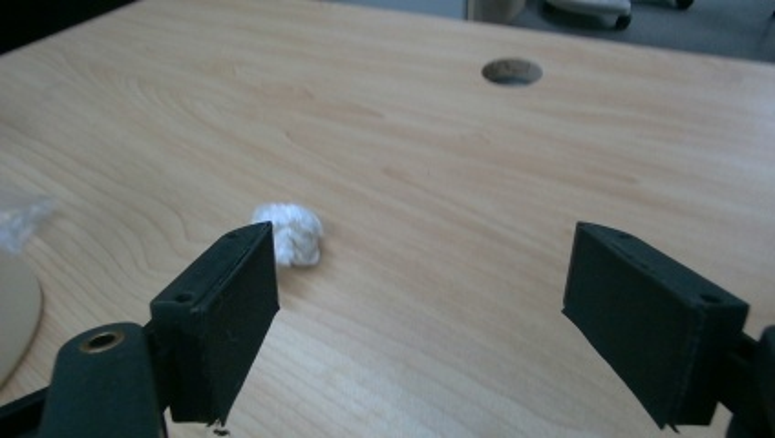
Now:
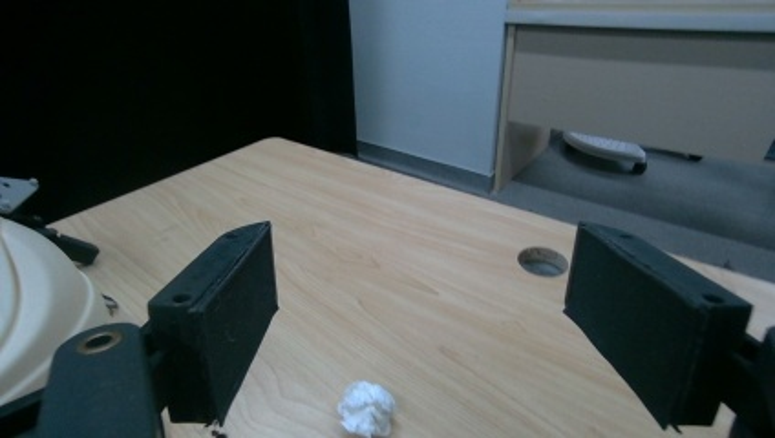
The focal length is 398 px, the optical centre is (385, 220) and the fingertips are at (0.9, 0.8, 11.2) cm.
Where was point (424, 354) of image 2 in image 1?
[365, 178]
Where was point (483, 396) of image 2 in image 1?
[436, 213]
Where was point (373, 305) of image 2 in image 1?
[304, 136]
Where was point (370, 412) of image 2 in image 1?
[286, 235]
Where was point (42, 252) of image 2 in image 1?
out of view
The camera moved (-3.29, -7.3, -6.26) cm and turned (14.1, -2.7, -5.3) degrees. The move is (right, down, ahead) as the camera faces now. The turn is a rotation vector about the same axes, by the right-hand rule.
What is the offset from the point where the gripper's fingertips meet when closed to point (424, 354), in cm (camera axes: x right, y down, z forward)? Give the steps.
Match in image 1: (365, 178)
Lens distortion: small
With the camera's turn undone = (365, 178) rotated by (-14.1, 2.7, 5.3) degrees = (383, 276)
Parallax in y = 276 - 354 = -78 px
Pixels from centre = 276 - 220 = 56 px
Depth = (focal length × move down - pixels from centre × move ahead) / parallax = (398 × (-7.3) - 56 × (-6.26)) / (-78) = (-2905.4 - (-350.56)) / (-78) = -2554.84 / (-78) = 32.8 cm
Right of the camera ≈ 3.2 cm
Down from the camera ≈ 11.2 cm
Offset = (right, down, depth) - fingertips = (3.2, 11.2, 32.8) - (0.9, 0.8, 11.2) = (2.3, 10.4, 21.6) cm
Between the fingers? no
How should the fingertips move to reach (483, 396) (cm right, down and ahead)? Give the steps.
Match in image 1: (436, 213)
Lens distortion: small
With the camera's turn undone = (436, 213) rotated by (-14.1, 2.7, 5.3) degrees = (453, 319)
Parallax in y = 319 - 396 = -77 px
Pixels from centre = 319 - 220 = 99 px
Depth = (focal length × move down - pixels from centre × move ahead) / parallax = (398 × (-7.3) - 99 × (-6.26)) / (-77) = (-2905.4 - (-619.74)) / (-77) = -2285.66 / (-77) = 29.7 cm
Right of the camera ≈ 7.3 cm
Down from the camera ≈ 13.3 cm
Offset = (right, down, depth) - fingertips = (7.3, 13.3, 29.7) - (0.9, 0.8, 11.2) = (6.4, 12.5, 18.5) cm
Between the fingers? no
